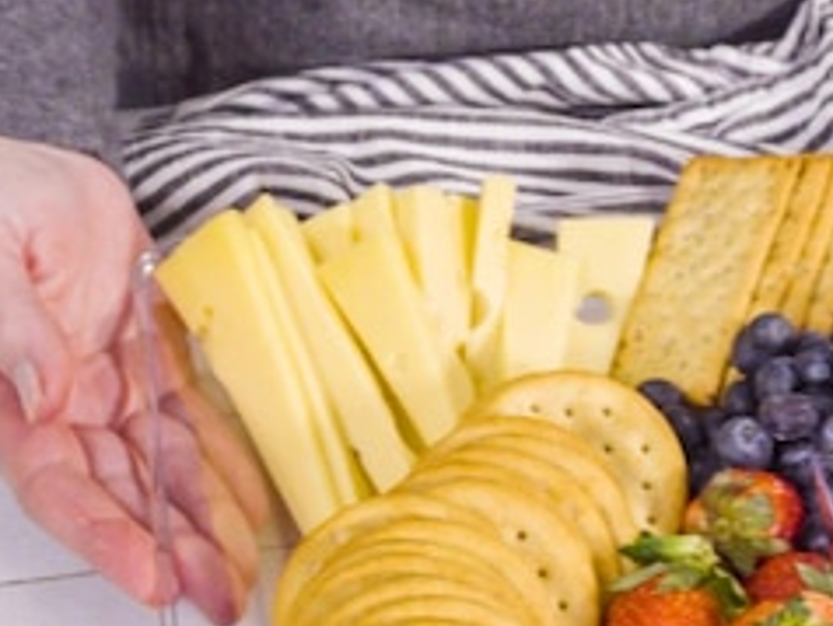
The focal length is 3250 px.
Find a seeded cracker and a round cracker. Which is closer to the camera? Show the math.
Seeded cracker: at (701, 274), depth ≈ 88.1 cm
Round cracker: at (435, 543), depth ≈ 76.9 cm
Compare the depths: 76.9 < 88.1
Closer to the camera: round cracker
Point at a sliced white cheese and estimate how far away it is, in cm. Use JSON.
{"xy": [257, 361], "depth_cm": 83.0}
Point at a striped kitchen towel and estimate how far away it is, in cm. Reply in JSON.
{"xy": [645, 106], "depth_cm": 100.5}
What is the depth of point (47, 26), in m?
0.92
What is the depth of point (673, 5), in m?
1.01
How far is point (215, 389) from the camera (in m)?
0.84
